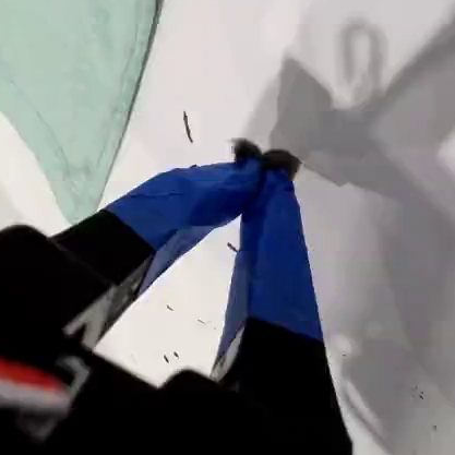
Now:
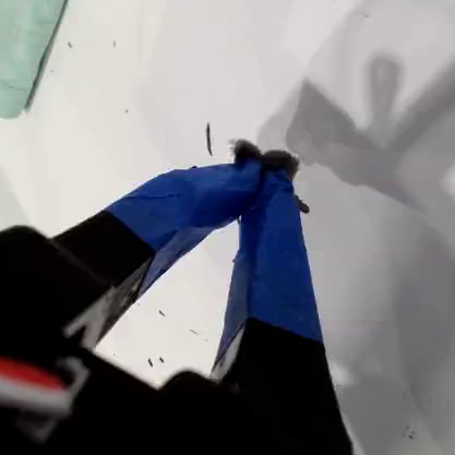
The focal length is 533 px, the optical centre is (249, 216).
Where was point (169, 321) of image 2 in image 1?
[178, 315]
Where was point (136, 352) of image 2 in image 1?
[151, 353]
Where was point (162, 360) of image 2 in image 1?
[176, 355]
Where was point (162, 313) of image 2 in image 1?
[169, 308]
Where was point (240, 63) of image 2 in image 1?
[215, 50]
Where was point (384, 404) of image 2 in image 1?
[392, 368]
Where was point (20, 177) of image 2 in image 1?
[24, 196]
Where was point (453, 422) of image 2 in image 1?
out of view
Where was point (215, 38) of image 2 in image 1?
[189, 30]
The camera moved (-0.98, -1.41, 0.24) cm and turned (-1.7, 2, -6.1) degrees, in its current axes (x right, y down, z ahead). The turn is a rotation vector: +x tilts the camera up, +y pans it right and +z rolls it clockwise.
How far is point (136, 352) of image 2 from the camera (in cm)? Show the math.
Same point in image 1: (151, 353)
Lens distortion: small
With the camera's turn undone = (151, 353) rotated by (1.7, -2, 6.1) degrees = (119, 325)
Shift in y = 325 − 352 = -27 px
Pixels from centre = 325 − 216 = 109 px
Depth = (focal length × move down − pixels from centre × move ahead) ÷ shift = (533 × (-1.41) − 109 × 0.24) ÷ (-27) = (-751.53 − 26.16) ÷ (-27) = -777.69 ÷ (-27) = 28.8 cm
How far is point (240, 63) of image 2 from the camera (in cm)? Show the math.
Same point in image 1: (215, 50)
Lens distortion: small
With the camera's turn undone = (215, 50) rotated by (1.7, -2, 6.1) degrees = (215, 28)
Shift in y = 28 − 63 = -35 px
Pixels from centre = 28 − 216 = -188 px
Depth = (focal length × move down − pixels from centre × move ahead) ÷ shift = (533 × (-1.41) − (-188) × 0.24) ÷ (-35) = (-751.53 − (-45.12)) ÷ (-35) = -706.41 ÷ (-35) = 20.2 cm
